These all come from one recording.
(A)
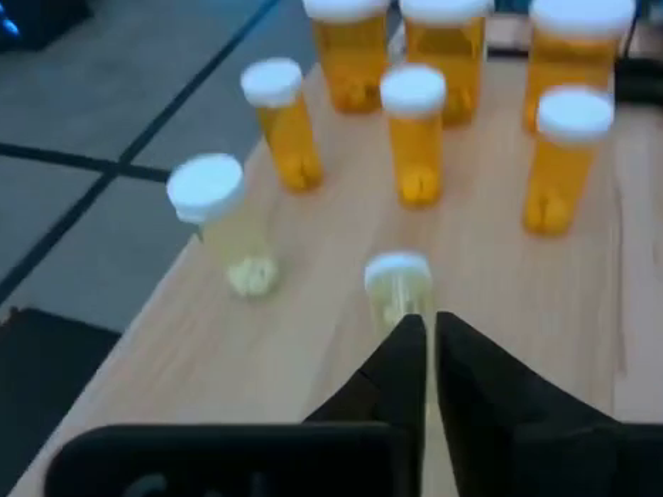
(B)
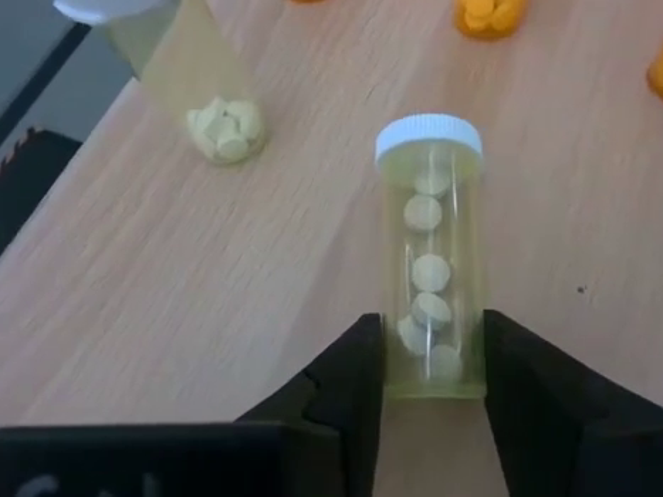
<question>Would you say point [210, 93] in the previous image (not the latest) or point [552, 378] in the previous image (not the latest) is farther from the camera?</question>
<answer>The more distant is point [210, 93] in the previous image (not the latest).</answer>
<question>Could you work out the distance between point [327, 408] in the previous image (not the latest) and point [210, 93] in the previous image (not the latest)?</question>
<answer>Somewhere around 237.7 cm.</answer>
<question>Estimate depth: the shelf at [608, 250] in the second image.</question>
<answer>Maybe 10.9 cm.</answer>
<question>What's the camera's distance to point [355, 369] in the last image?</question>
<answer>It's roughly 7.5 cm from the lens.</answer>
